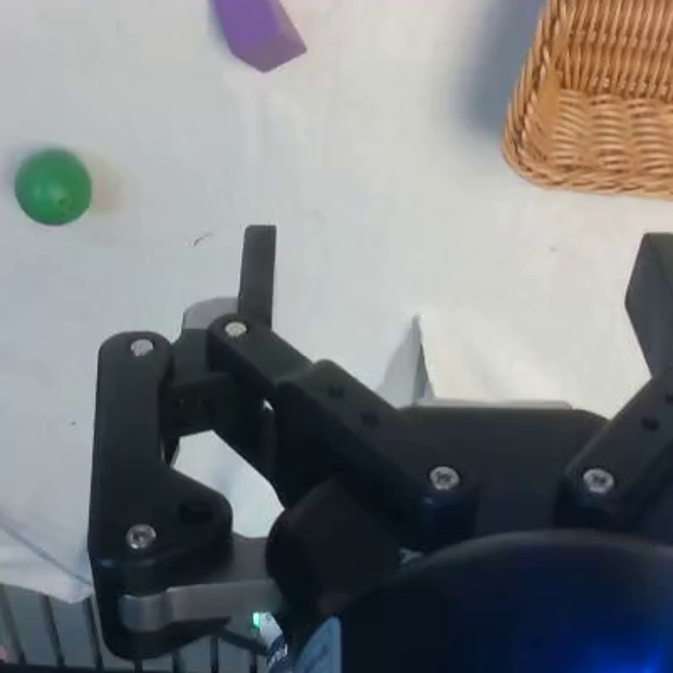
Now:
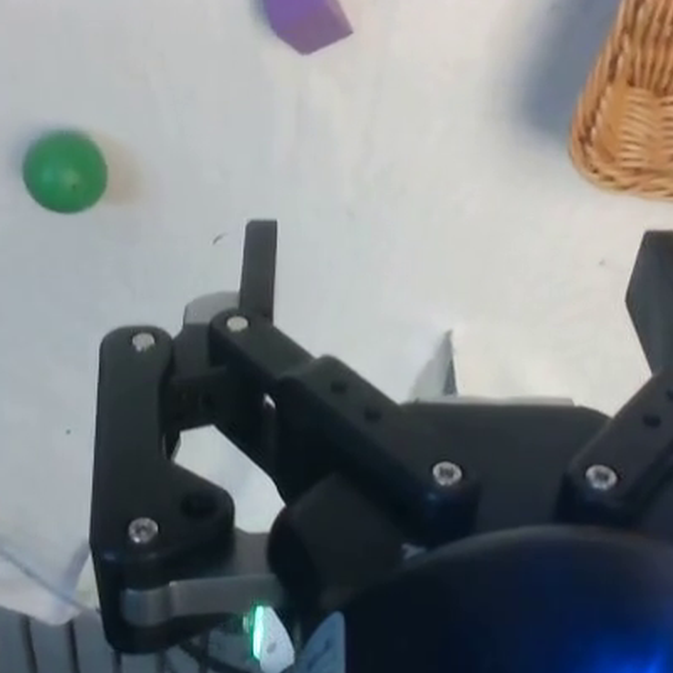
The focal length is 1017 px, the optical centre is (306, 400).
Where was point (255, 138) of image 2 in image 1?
[224, 149]
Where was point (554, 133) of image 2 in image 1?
[498, 132]
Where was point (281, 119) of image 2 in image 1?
[246, 131]
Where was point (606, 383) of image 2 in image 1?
[569, 365]
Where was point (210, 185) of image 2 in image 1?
[186, 193]
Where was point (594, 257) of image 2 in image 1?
[546, 244]
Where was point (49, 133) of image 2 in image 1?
[37, 153]
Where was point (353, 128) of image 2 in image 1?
[313, 136]
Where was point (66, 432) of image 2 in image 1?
[70, 424]
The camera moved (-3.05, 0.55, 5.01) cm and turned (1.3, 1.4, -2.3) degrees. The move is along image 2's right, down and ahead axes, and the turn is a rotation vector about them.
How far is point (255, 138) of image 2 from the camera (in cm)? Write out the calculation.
In image 1: (224, 149)
Lens distortion: small
Without the rotation = (224, 149) rotated by (-1.3, -1.4, 2.3) degrees = (209, 169)
Parallax in x = 209 - 255 = -46 px
Pixels from centre = 209 - 306 = -97 px
Depth = (focal length * move right - pixels from centre * move ahead) / parallax = (1017 * (-3.05) - (-97) * 5.01) / (-46) = (-3101.85 - (-485.97)) / (-46) = -2615.88 / (-46) = 56.9 cm
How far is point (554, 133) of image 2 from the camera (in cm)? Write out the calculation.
In image 1: (498, 132)
Lens distortion: small
Without the rotation = (498, 132) rotated by (-1.3, -1.4, 2.3) degrees = (481, 165)
Parallax in x = 481 - 554 = -73 px
Pixels from centre = 481 - 306 = 175 px
Depth = (focal length * move right - pixels from centre * move ahead) / parallax = (1017 * (-3.05) - 175 * 5.01) / (-73) = (-3101.85 - 876.75) / (-73) = -3978.6 / (-73) = 54.5 cm
